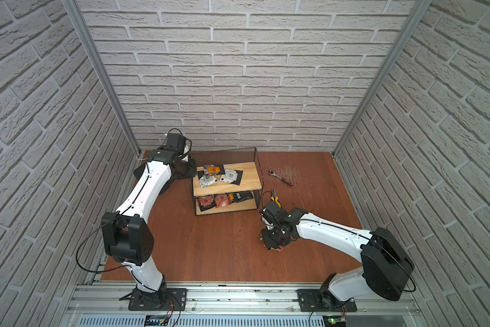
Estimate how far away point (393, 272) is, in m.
0.435
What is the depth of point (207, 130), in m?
1.157
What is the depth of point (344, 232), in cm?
50.8
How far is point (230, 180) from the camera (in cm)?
88.7
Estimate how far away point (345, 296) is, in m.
0.605
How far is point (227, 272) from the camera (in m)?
0.819
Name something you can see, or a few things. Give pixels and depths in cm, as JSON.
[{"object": "red handled ratchet wrench", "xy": [271, 171], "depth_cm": 112.0}, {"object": "black tea bag lower shelf", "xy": [238, 196], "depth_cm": 100.9}, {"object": "aluminium mounting rail", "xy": [204, 301], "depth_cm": 76.6}, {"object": "red tea bag lower shelf", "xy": [203, 201], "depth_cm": 99.4}]
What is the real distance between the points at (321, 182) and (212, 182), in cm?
61.0
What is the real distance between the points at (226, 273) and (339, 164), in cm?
91.4
